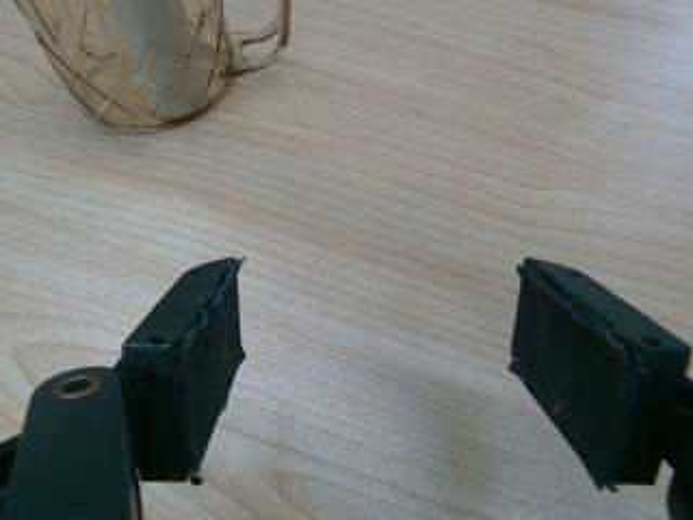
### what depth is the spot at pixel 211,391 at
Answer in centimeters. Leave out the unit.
8.1

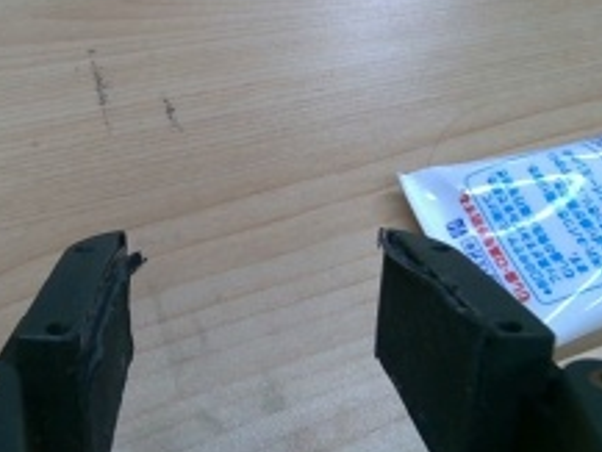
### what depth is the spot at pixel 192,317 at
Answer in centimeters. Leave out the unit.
15.7

